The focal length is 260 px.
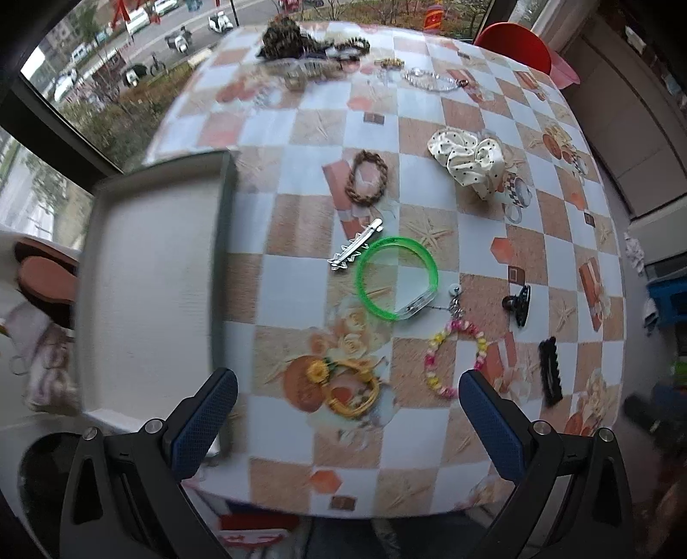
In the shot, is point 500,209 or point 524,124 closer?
point 500,209

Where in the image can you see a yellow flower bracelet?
(350, 387)

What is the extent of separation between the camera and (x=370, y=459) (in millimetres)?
218

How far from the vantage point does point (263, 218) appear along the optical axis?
9.80 inches

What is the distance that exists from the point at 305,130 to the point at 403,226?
164 mm

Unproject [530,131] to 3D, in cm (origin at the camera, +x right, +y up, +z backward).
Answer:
(29.4, 26.0, -28.7)

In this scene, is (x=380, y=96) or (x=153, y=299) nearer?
(x=153, y=299)

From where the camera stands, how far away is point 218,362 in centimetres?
20.8

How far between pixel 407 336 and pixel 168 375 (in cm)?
24.2

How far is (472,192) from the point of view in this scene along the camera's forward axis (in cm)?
26.2

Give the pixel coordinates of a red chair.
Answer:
(515,43)

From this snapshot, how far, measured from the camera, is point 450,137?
0.253 m

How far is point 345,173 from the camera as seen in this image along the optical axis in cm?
25.9

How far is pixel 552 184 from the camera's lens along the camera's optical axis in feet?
0.893

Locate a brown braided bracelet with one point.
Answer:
(366, 176)

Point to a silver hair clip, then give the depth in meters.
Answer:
(355, 250), 0.244 meters

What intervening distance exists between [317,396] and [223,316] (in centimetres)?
11.4

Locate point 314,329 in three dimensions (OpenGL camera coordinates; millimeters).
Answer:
(-29, -32, -236)

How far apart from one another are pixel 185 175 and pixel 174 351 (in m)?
0.196

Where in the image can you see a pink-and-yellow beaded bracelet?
[455,359]

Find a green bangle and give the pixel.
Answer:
(397,278)

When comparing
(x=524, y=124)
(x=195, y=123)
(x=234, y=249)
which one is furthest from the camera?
(x=524, y=124)

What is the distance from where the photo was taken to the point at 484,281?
0.247 meters
